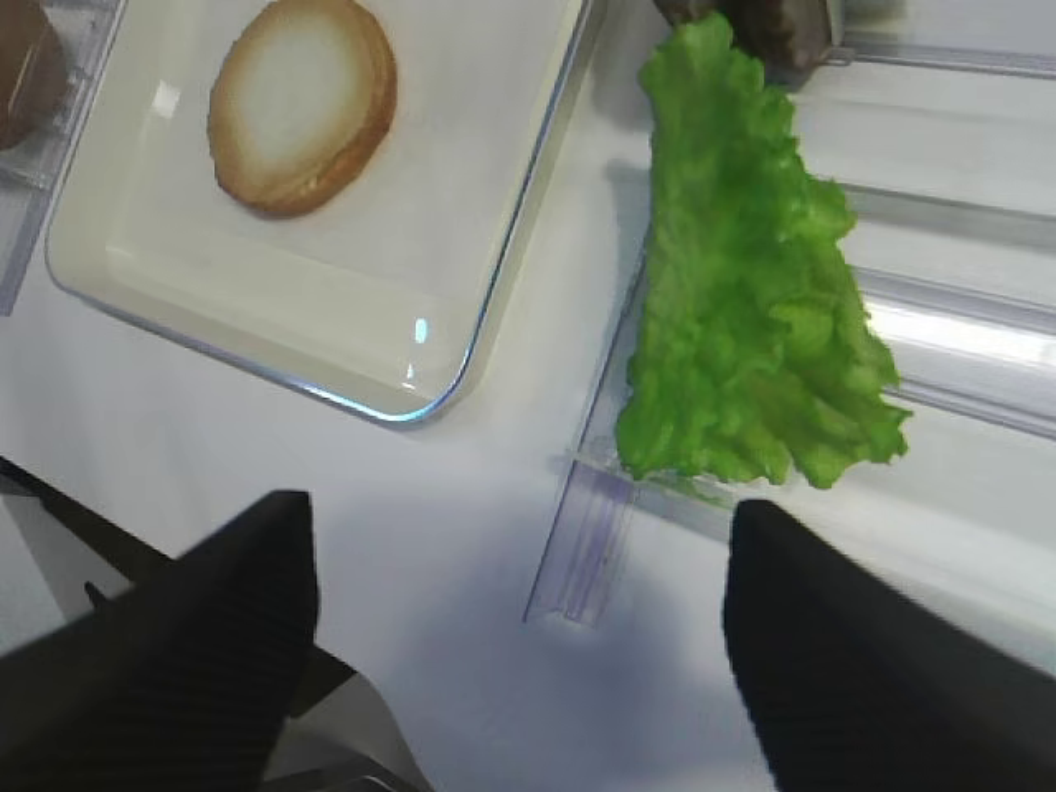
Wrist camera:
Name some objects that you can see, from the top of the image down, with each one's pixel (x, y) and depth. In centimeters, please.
- brown food piece: [33, 78], 42.5 cm
- brown food piece: [304, 98], 34.0 cm
- clear acrylic rack: [938, 146], 24.6 cm
- clear acrylic rack: [30, 172], 44.6 cm
- cream rectangular tray: [378, 302], 32.8 cm
- green lettuce leaf: [756, 355], 18.1 cm

